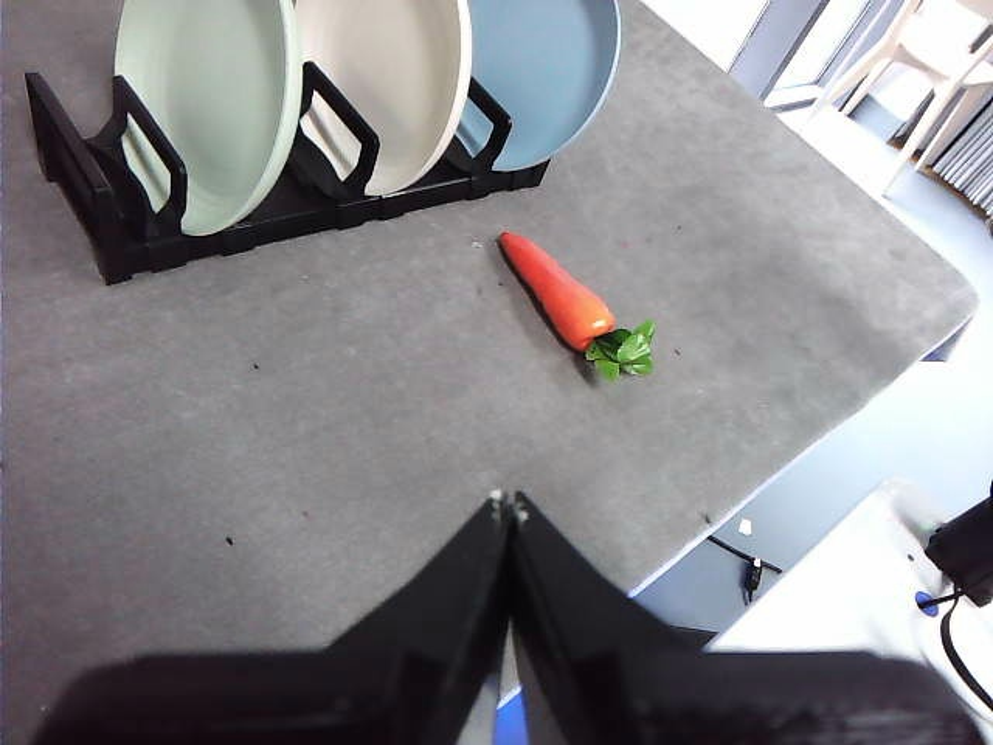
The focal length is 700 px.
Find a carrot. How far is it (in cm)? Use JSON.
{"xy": [581, 317], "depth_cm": 55.0}
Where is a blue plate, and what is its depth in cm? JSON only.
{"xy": [543, 53], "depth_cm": 64.0}
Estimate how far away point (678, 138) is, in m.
0.860
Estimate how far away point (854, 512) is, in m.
0.556
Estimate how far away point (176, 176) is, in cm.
44.9
